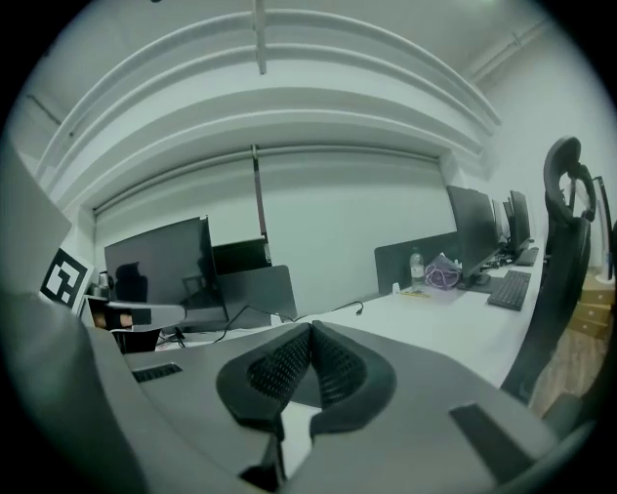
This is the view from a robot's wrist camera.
1. How far back from the lens is the surface at <337, 257>?
a. 965 millimeters b. 1750 millimeters
a
2. So how far away from us is the surface at <333, 308> in this picture?
a. 609 millimeters b. 934 millimeters
b
3. In this image, which is closer: the surface at <401, 238> or the surface at <239, 143>?
a. the surface at <401, 238> b. the surface at <239, 143>
b
4. Who is nearer to the camera, the surface at <275, 318> or the surface at <253, 243>?
a. the surface at <275, 318> b. the surface at <253, 243>
a
5. From where this photo was taken, how far away is the surface at <214, 222>?
a. 867 millimeters b. 1581 millimeters c. 261 millimeters d. 475 millimeters
a
6. Give an estimate of the distance between the surface at <214, 222> and the surface at <275, 318>.
a. 273 millimeters b. 716 millimeters c. 1159 millimeters d. 442 millimeters
b
